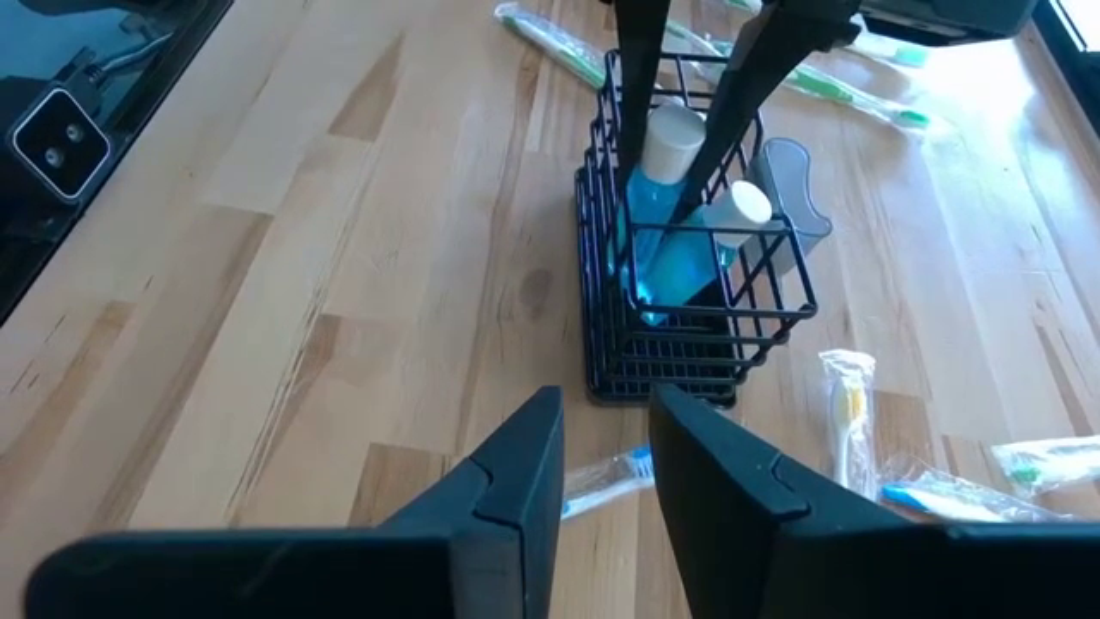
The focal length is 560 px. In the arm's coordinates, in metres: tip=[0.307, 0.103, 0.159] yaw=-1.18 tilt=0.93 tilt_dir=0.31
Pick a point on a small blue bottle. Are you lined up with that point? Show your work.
Small blue bottle: pixel (681, 272)
Going straight down, the gripper lands at: (544, 547)
Gap right in the image ≈ 0.059 m
Gap up in the image ≈ 0.115 m
Image right, in the arm's axes = (cos(yaw), sin(yaw)) = (cos(-1.18), sin(-1.18)) = (0.381, -0.925)
Image up, in the arm's axes = (-sin(yaw), cos(yaw)) = (0.925, 0.381)
Move = gap right · image right + gap up · image up = 0.059 · (0.381, -0.925) + 0.115 · (0.925, 0.381) = (0.129, -0.011) m
New position = tip + move = (0.307, 0.103) + (0.129, -0.011) = (0.436, 0.092) m
Length of the move = √(0.129² + (-0.011)²) = 0.129 m
Lined up (within 0.02 m)? 0.129 ≥ 0.02, so no
